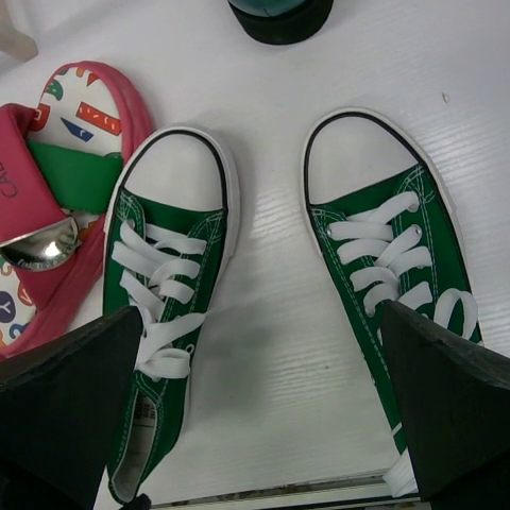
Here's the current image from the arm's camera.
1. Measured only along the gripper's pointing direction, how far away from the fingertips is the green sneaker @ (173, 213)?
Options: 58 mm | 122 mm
122 mm
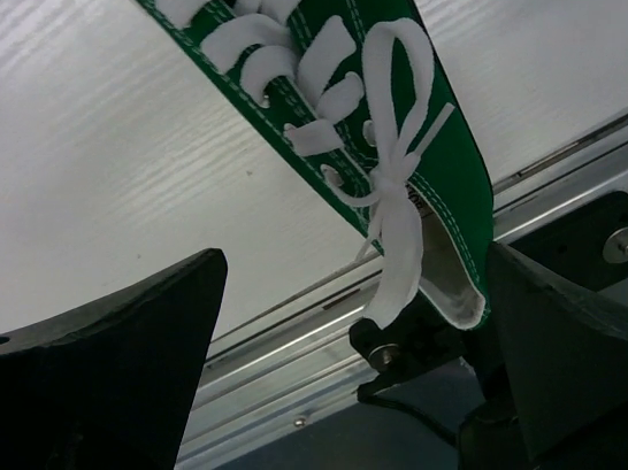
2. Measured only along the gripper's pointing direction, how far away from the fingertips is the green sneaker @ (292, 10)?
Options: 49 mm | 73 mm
49 mm
